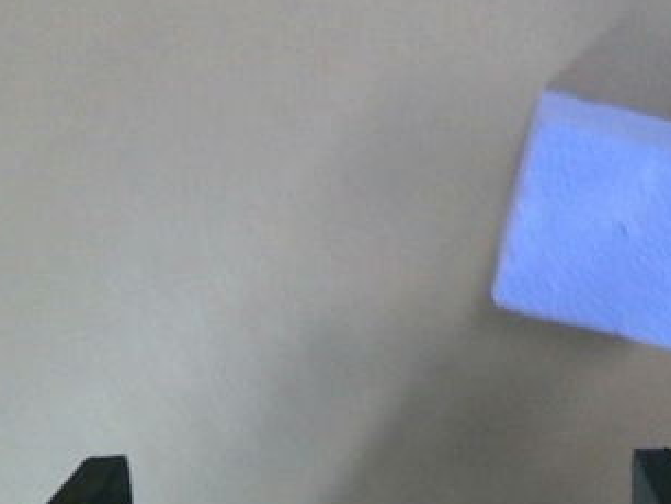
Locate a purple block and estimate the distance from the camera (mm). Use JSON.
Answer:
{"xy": [617, 222], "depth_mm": 236}

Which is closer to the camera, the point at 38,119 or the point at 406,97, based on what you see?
the point at 406,97

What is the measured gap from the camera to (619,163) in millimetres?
231

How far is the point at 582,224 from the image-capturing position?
0.239 metres

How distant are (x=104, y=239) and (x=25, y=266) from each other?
36 millimetres

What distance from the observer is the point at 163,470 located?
0.369 meters

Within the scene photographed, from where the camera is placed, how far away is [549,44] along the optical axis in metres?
0.278

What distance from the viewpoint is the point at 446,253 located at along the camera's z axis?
31.1 centimetres

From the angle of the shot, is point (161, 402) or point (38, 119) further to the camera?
point (161, 402)

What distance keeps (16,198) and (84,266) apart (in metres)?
0.037

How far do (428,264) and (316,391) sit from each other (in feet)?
0.228

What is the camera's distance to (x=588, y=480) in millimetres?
327

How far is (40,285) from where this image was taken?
35.4 centimetres

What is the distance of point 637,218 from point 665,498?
120 millimetres

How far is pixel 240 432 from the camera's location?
35.5cm

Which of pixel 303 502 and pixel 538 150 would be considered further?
pixel 303 502

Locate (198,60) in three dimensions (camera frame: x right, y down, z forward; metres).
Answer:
(-0.049, -0.070, 0.310)

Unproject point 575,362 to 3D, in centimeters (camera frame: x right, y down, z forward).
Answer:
(8.9, 4.1, 31.3)
